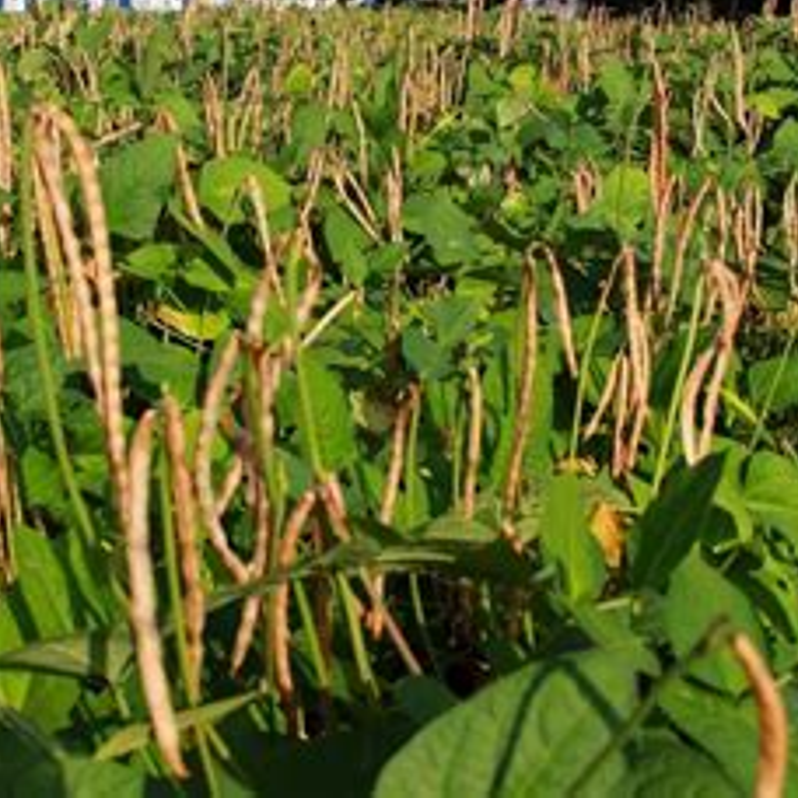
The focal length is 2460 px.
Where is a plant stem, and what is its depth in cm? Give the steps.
Location: (43, 362)
Edge pixels: (22, 183), (85, 537)
Size in the image = √((85 - 22)² + (537 - 183)²) = 360 px
True size ≈ 21.4 cm
Depth = focal length × true size / size in the image = 2460 × 21.4 / 360 = 146.2 cm
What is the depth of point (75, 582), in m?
1.55
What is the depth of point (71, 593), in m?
1.55
